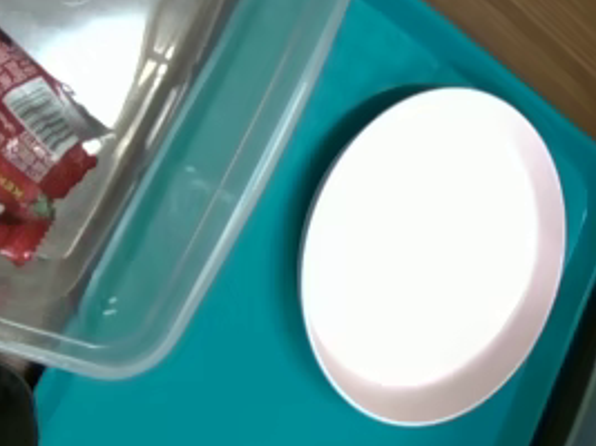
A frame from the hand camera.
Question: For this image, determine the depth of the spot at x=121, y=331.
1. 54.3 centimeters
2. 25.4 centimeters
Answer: 2

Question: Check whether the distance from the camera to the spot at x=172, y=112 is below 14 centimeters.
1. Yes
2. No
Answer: 2

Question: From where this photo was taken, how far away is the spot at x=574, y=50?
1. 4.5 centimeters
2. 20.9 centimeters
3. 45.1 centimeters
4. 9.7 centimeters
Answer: 3

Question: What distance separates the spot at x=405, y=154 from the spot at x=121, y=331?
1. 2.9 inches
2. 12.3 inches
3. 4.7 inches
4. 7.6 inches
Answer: 4

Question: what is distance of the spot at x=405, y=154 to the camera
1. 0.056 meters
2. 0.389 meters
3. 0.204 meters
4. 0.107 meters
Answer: 2

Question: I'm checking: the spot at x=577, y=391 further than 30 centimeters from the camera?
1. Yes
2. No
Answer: 1

